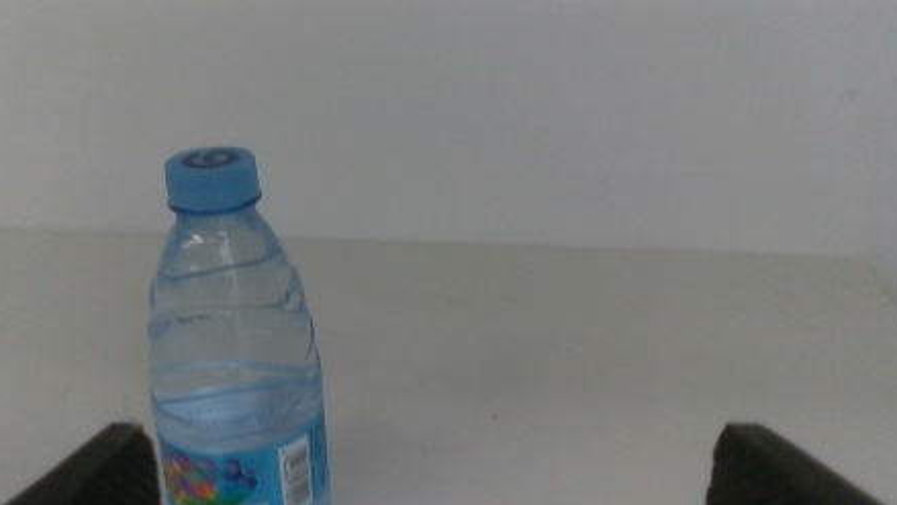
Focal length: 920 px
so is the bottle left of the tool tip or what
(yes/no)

yes

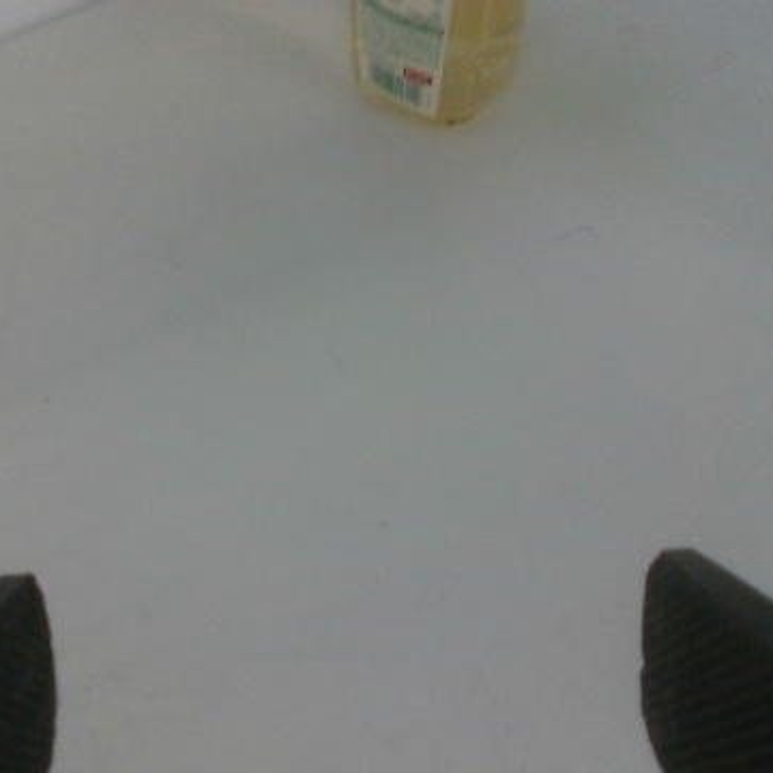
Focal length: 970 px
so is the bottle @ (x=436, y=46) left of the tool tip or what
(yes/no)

no

